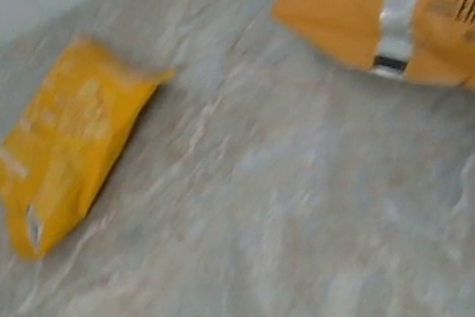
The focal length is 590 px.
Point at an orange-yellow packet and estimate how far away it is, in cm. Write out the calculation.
Location: (47, 171)
Endpoints: (9, 229), (120, 62)
Span in pixels = √((120 − 9)² + (229 − 62)²) = 201 px
Actual span ≈ 13.4 cm
Distance from the camera = focal length × actual span / span in pixels = 590 × 13.4 / 201 = 39.3 cm
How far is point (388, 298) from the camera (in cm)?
24.0
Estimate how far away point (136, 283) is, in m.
0.325
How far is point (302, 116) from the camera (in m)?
0.300
